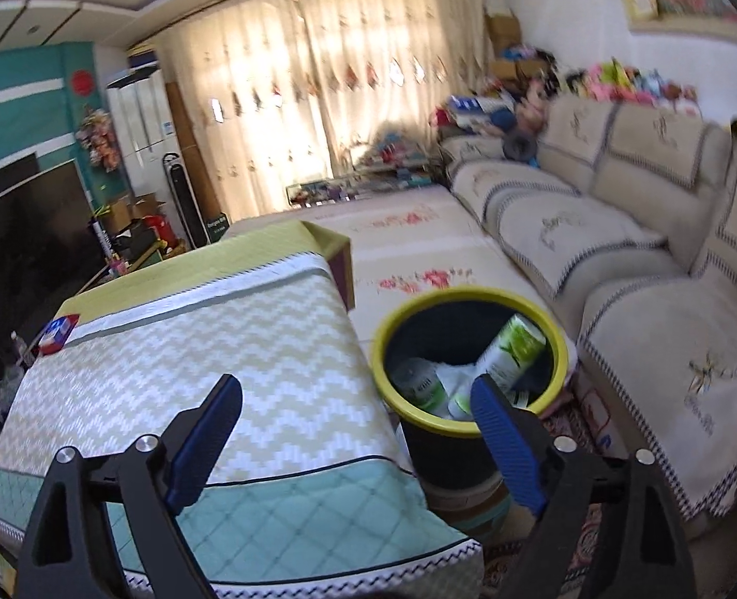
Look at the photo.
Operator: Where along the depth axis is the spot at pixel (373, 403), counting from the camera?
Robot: about 1 ft
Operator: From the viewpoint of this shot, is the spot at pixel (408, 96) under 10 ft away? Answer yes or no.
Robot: yes
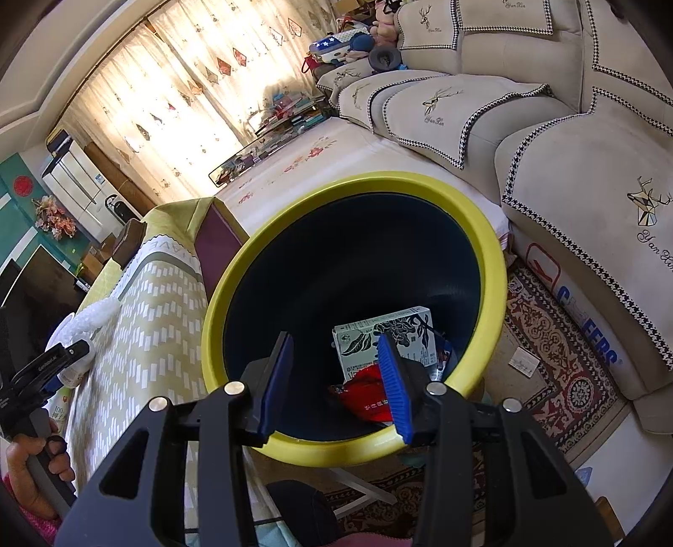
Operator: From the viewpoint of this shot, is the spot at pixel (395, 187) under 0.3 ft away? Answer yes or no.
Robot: no
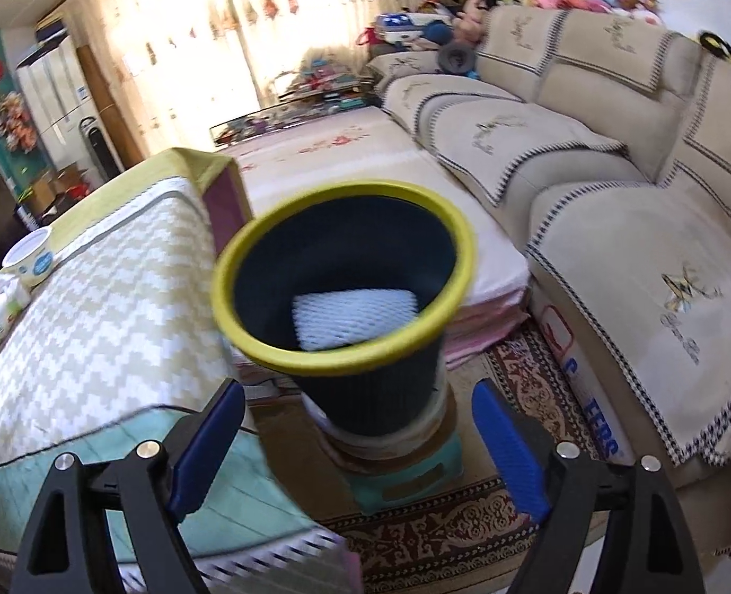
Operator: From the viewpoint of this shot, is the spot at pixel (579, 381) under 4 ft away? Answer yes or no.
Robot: yes
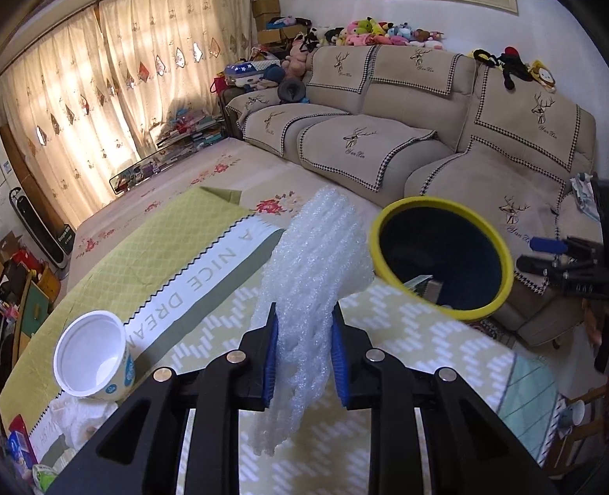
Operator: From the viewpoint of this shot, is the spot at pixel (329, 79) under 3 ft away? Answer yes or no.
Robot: no
